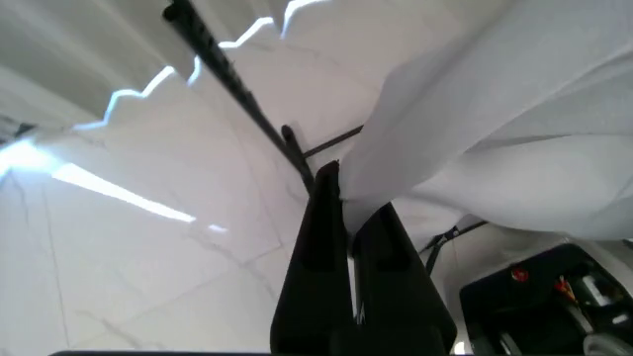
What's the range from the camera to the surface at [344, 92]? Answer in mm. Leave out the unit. 1130
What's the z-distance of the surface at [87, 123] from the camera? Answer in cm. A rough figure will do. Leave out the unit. 126
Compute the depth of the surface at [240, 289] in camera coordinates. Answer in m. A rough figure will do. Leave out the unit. 1.00
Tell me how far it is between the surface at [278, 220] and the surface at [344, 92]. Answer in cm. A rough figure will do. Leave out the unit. 50
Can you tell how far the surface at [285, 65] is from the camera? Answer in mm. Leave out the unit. 1201
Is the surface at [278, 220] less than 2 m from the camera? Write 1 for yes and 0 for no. 1
